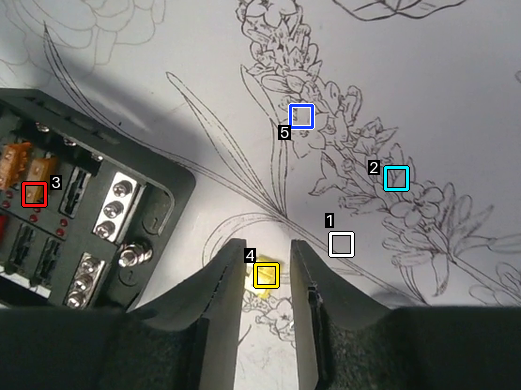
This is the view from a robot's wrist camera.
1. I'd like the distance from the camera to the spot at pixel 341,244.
174 mm
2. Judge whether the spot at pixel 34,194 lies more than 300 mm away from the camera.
No
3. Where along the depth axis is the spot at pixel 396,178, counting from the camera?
163 mm
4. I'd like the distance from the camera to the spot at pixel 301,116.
161 mm
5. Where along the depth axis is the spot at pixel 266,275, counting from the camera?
181 mm
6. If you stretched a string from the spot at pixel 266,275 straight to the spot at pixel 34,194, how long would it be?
105 mm
